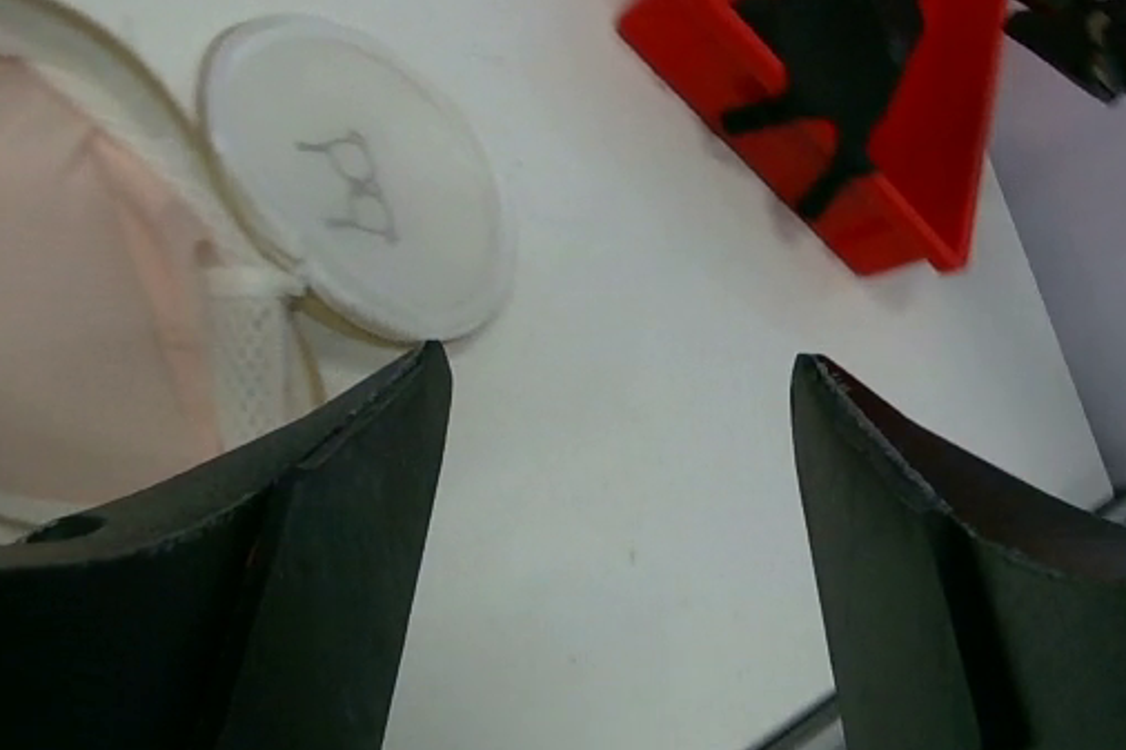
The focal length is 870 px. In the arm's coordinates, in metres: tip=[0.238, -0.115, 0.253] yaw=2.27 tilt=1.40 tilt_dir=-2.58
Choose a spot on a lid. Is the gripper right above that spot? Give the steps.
Lid: pixel (357, 170)
Where the gripper would land: (222, 542)
Error right in the picture ~ 0.018 m
Error up in the picture ~ 0.165 m
Picture right, in the arm's axes = (cos(yaw), sin(yaw)) = (cos(2.27), sin(2.27)) = (-0.644, 0.765)
Picture up, in the arm's axes = (-sin(yaw), cos(yaw)) = (-0.765, -0.644)
Move = error right * picture right + error up * picture up = 0.018 * (-0.644, 0.765) + 0.165 * (-0.765, -0.644) = (-0.138, -0.092) m
Target = tip + move = (0.238, -0.115) + (-0.138, -0.092) = (0.100, -0.207) m
Distance to move = sqrt((-0.138)**2 + (-0.092)**2) = 0.166 m
Lined up (within 0.02 m)? 0.166 >= 0.02, so no
